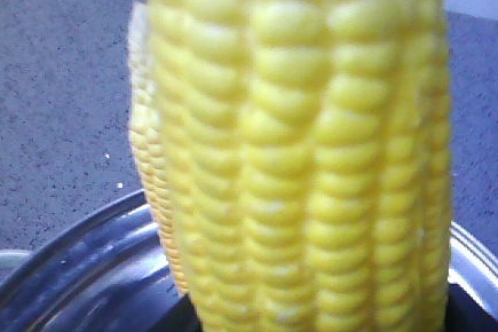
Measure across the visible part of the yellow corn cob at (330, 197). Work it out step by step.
Real size ≈ 4.2 cm
Edges: (169, 200), (448, 196)
Size in pixels = √((448 − 169)² + (200 − 196)²) = 279 px
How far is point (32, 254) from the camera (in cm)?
22.7
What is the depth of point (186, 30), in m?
0.067
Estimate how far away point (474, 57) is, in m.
0.468
